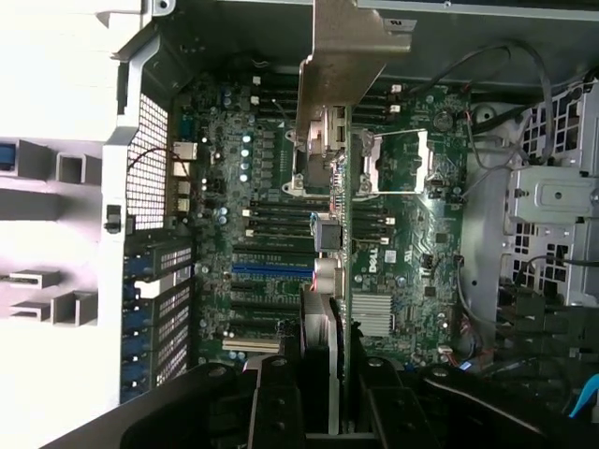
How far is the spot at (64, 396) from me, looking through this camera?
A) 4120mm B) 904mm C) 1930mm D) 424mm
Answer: D) 424mm
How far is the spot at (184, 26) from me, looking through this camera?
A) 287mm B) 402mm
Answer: A) 287mm
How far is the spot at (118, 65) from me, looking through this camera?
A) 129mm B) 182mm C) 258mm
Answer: C) 258mm
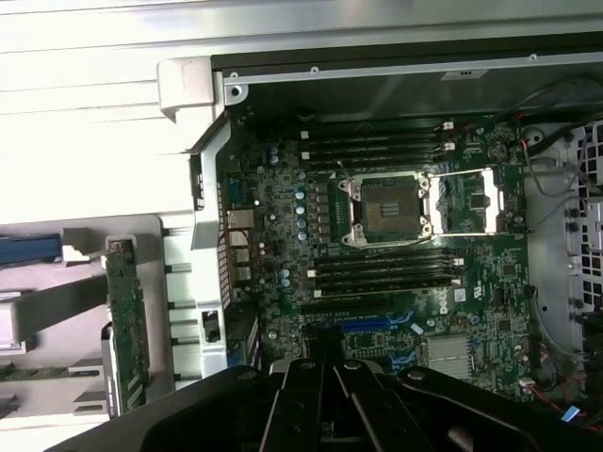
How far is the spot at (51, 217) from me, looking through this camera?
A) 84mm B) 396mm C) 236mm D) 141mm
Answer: B) 396mm
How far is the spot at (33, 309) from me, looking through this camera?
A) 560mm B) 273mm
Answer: B) 273mm
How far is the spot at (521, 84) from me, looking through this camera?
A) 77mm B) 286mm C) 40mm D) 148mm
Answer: B) 286mm
